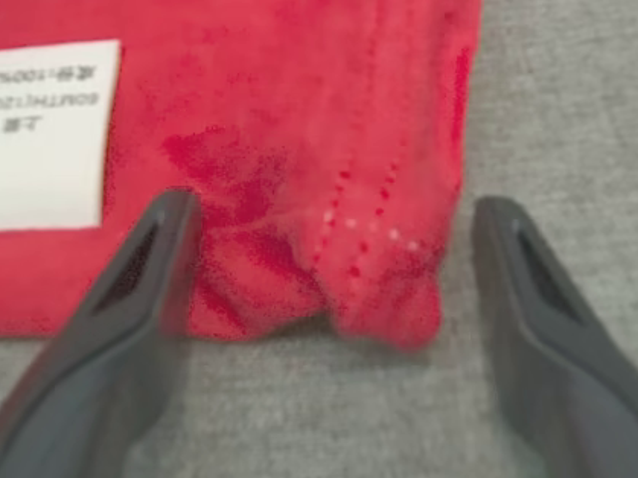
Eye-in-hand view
[request] Estimate, in the real 3D scene, the distance from the surface at (148, 296) to the surface at (320, 124).
A. 7 centimetres B. 3 centimetres
[reply] B. 3 centimetres
[request] What's the distance from my viewpoint to the surface at (73, 399)?
A. 29 centimetres B. 8 centimetres C. 15 centimetres D. 4 centimetres
[reply] B. 8 centimetres
[request] the depth at the surface at (148, 296)?
A. 9 centimetres B. 2 centimetres C. 4 centimetres
[reply] A. 9 centimetres
[request] What distance is the surface at (320, 124) from the camera at?
A. 5 centimetres B. 10 centimetres
[reply] B. 10 centimetres
[request] need distance the surface at (319, 34) to the surface at (542, 206)
A. 4 centimetres B. 6 centimetres
[reply] A. 4 centimetres
[request] Say the depth of the surface at (319, 34).
A. 20 centimetres B. 11 centimetres C. 6 centimetres
[reply] B. 11 centimetres
[request] In this photo, does the surface at (142, 117) lie less than 21 centimetres from the point the shot was taken from?
A. No B. Yes
[reply] B. Yes
